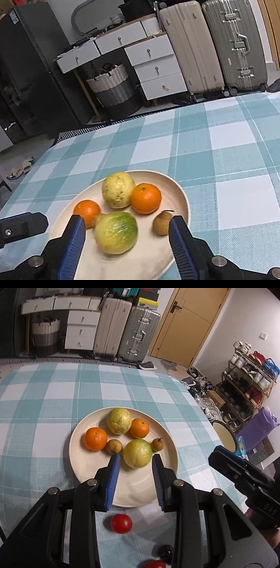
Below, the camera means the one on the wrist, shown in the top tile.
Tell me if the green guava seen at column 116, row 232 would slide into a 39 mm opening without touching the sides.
No

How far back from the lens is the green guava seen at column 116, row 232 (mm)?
Roughly 230 mm

